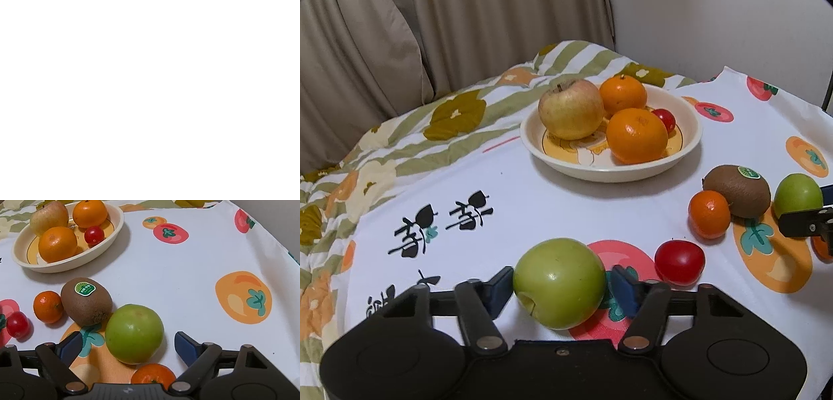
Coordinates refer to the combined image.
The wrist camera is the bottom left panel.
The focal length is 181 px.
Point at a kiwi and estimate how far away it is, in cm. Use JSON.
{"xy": [86, 305], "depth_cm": 17.0}
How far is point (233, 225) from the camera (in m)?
0.289
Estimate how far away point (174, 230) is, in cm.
29.3
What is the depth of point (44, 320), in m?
0.185
